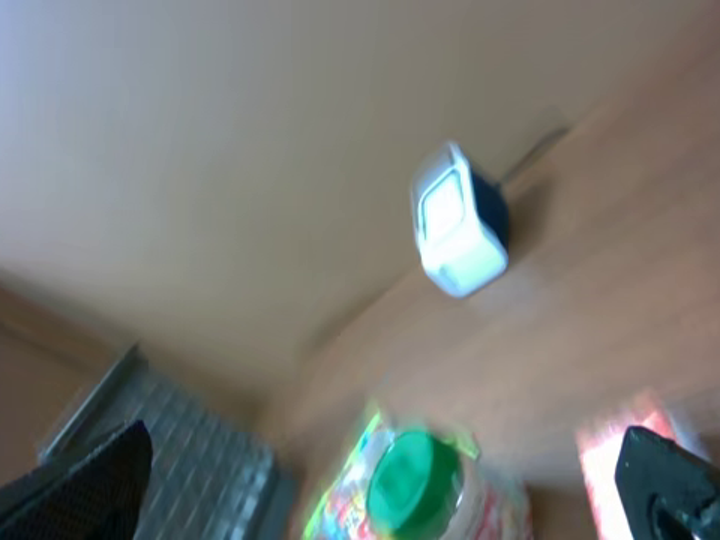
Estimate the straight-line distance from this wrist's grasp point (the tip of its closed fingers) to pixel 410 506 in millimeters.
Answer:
194

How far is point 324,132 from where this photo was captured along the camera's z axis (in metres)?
0.644

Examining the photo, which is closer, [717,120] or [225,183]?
[717,120]

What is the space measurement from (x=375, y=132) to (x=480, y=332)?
299 mm

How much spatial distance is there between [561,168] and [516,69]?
4.87 inches

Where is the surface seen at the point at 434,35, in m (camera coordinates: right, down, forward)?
(0.083, -0.260, 0.533)

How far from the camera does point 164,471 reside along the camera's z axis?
56.2cm

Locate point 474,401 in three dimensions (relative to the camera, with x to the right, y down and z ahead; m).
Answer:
(0.100, 0.114, 0.417)

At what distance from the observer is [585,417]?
0.992ft

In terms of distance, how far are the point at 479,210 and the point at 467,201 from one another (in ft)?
0.058

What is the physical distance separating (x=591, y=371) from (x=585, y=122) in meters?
0.334

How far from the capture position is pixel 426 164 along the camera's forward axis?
2.103 feet

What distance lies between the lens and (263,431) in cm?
97.1

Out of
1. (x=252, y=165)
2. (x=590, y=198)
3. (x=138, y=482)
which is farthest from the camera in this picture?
(x=252, y=165)

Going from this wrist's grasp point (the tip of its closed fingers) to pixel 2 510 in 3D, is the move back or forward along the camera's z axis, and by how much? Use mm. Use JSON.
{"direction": "back", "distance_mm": 32}

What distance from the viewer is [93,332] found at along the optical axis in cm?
107.7

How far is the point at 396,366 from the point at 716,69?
437 mm

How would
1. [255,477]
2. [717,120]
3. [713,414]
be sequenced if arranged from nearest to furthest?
[713,414]
[717,120]
[255,477]

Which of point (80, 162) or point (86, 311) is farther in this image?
point (86, 311)

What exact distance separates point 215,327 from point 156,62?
524 millimetres

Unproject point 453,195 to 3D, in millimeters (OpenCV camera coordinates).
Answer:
(104, -82, 535)

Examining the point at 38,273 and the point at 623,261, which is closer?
the point at 623,261

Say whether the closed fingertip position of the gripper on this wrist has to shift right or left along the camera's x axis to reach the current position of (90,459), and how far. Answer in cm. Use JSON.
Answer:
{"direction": "left", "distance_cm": 4.7}

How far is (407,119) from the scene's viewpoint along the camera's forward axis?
0.605 m

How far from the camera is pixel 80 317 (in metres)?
1.064

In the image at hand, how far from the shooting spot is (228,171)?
2.364 feet

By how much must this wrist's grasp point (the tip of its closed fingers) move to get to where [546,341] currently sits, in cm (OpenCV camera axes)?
(14.4, 2.2, 28.4)
